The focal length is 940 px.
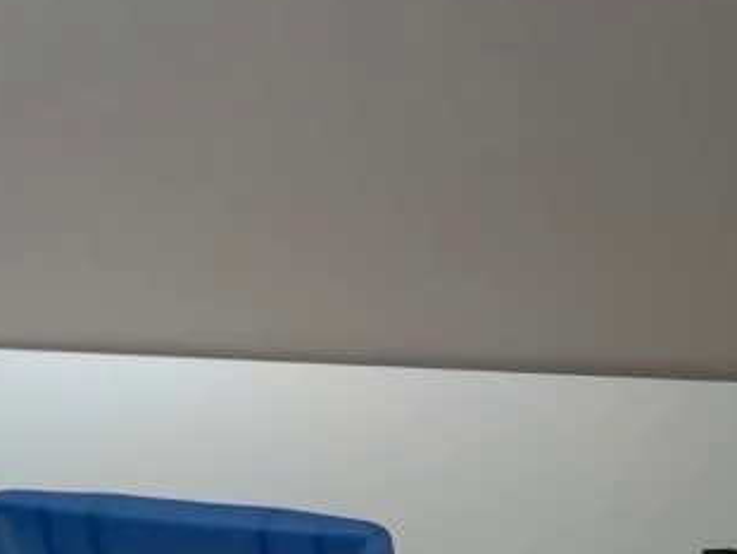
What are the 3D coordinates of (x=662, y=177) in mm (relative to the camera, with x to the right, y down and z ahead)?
(167, -57, 522)

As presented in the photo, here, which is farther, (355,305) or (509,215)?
(355,305)

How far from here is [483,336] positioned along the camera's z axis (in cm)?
59.8

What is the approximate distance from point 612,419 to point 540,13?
23.0 cm

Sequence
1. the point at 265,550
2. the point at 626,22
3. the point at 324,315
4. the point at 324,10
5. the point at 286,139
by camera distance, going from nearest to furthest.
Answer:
the point at 265,550
the point at 626,22
the point at 324,10
the point at 286,139
the point at 324,315

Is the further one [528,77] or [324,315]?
[324,315]

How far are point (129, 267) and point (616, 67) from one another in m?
0.35

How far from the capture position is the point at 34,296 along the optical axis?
2.269 feet

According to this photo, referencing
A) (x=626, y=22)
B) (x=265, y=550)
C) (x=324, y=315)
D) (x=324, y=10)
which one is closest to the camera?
(x=265, y=550)

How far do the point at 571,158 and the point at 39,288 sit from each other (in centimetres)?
38.7

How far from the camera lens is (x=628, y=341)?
56.5cm

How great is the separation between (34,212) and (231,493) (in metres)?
0.27

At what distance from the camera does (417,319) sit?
0.61 metres

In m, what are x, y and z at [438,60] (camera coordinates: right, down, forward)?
(0.041, -0.122, 0.541)

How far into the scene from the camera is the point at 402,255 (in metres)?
0.59

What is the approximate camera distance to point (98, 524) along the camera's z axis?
1.240 feet

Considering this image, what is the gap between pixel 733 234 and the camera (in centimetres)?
51.9

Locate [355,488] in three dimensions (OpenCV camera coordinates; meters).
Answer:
(-0.007, 0.112, 0.494)

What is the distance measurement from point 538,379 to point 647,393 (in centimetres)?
6.9

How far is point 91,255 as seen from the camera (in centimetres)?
66.4

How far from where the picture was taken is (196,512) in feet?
1.20

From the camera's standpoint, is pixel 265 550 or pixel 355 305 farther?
pixel 355 305

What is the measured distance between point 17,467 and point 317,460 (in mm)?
174
